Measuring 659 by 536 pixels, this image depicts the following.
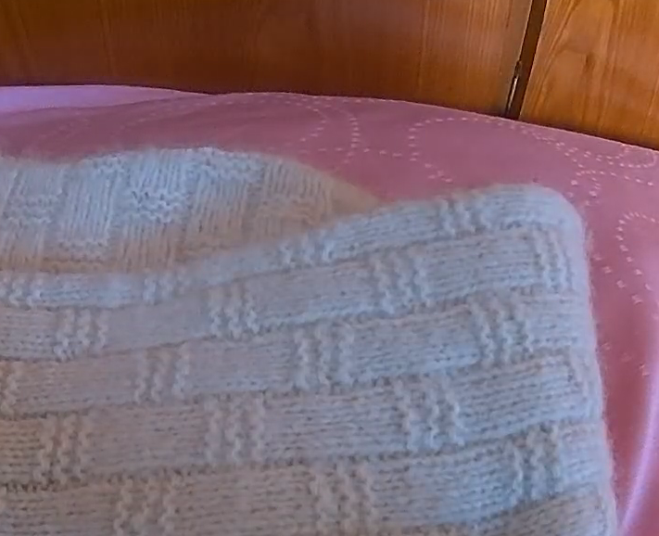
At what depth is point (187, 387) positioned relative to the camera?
12.1cm

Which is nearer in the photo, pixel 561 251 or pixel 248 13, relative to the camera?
pixel 561 251

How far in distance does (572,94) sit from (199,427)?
15.74 inches

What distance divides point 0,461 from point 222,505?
51 mm

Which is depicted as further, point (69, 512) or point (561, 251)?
point (561, 251)

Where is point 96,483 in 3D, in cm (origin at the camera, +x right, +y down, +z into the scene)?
(-4.7, 4.3, 10.3)

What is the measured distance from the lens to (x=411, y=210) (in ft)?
0.481

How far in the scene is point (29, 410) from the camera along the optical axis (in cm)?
11.3

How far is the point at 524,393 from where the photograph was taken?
0.120m

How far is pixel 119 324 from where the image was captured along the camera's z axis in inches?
5.21

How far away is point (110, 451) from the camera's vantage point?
10.9cm

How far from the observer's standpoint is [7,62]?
0.308 m

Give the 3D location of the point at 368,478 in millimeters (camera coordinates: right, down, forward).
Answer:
(9, 42, 110)

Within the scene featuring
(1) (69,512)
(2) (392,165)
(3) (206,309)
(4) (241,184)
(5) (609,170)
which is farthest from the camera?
(5) (609,170)

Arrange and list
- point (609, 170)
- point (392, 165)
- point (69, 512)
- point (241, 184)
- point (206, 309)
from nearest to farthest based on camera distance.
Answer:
point (69, 512) → point (206, 309) → point (241, 184) → point (392, 165) → point (609, 170)

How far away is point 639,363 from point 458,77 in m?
0.271

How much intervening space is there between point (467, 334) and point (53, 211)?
4.85 inches

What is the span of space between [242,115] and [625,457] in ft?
0.742

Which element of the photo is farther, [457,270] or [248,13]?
[248,13]

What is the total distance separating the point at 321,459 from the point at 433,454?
2.4 centimetres

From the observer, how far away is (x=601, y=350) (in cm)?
16.9

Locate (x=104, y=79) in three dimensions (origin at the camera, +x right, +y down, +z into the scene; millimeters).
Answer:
(-136, -128, 333)

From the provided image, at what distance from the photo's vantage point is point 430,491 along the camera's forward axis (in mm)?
110
